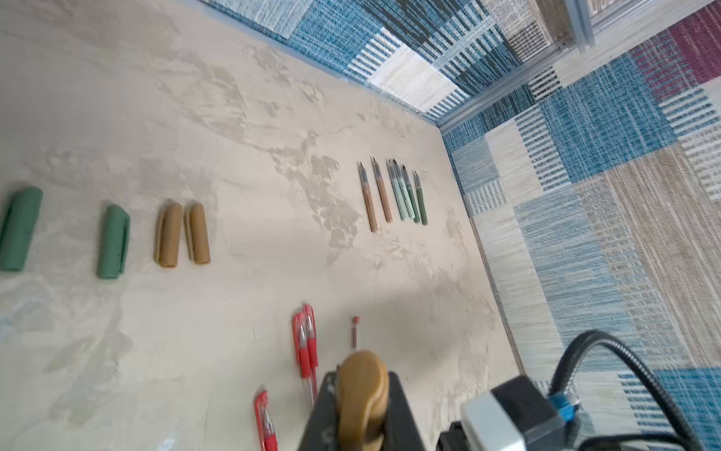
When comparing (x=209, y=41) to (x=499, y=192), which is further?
(x=499, y=192)

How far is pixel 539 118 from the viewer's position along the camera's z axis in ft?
2.513

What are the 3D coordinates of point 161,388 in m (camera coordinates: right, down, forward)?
(-0.164, 0.125, 0.250)

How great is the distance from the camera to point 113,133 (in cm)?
28.3

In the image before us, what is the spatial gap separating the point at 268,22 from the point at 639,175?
79.6cm

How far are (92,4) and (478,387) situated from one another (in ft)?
2.550

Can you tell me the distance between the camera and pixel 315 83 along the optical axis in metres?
0.527

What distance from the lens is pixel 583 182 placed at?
0.702 metres

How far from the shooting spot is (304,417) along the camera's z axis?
1.069 feet

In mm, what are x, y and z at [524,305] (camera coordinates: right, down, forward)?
(435, 198, 793)

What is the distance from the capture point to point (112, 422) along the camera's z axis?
0.224 metres

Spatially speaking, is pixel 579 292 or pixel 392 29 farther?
pixel 579 292

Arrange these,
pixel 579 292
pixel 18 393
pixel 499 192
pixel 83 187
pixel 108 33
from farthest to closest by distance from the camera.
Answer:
1. pixel 499 192
2. pixel 579 292
3. pixel 108 33
4. pixel 83 187
5. pixel 18 393

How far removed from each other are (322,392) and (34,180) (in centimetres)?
29.7

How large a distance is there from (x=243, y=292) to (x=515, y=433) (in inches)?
10.48

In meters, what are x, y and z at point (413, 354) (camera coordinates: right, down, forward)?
(0.085, 0.193, 0.483)

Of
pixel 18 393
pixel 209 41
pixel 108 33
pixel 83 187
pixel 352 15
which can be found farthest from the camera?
pixel 352 15

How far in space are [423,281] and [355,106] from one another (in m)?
0.350

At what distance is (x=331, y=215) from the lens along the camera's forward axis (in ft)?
1.484

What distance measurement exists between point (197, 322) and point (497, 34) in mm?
765

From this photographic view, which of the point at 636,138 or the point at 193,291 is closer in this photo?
the point at 193,291

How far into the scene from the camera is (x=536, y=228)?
0.773 meters

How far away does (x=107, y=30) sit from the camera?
30.8cm
